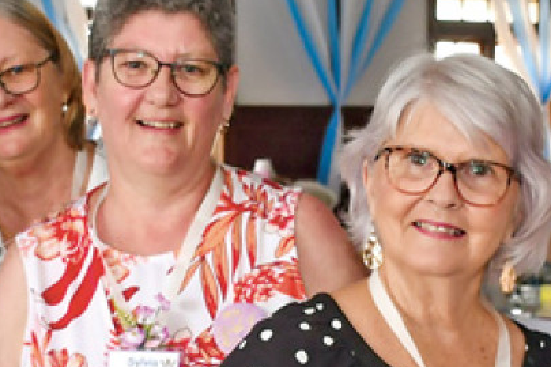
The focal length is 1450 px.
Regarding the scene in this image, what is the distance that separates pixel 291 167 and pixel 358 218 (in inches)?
447

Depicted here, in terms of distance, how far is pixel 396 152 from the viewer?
78.2 inches

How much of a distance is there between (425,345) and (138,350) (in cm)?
50

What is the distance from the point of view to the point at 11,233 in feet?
9.94

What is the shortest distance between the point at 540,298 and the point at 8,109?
4843mm

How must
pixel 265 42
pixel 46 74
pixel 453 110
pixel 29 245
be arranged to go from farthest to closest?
pixel 265 42
pixel 46 74
pixel 29 245
pixel 453 110

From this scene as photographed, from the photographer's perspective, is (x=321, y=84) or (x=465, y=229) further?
(x=321, y=84)

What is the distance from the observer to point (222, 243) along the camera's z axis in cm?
234

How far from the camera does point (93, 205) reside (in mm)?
2429

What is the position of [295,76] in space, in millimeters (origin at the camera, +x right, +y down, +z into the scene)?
(187, -994, 13581)

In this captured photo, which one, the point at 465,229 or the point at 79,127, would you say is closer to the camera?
the point at 465,229

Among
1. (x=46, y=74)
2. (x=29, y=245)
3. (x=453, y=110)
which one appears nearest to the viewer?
(x=453, y=110)

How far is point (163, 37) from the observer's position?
2.29 metres

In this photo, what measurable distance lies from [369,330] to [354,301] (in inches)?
2.3

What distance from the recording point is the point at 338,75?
13441 mm

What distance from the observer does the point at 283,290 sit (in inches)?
90.6

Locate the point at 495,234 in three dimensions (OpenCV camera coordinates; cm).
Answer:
(30, 7, 198)

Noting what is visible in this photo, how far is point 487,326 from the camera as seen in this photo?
2.07 metres

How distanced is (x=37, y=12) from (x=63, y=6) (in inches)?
354

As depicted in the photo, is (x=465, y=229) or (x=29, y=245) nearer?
(x=465, y=229)

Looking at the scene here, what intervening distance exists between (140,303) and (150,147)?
25 cm

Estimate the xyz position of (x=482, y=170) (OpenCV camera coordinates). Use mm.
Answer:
(278, -17, 1977)

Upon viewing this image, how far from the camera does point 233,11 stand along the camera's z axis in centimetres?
237
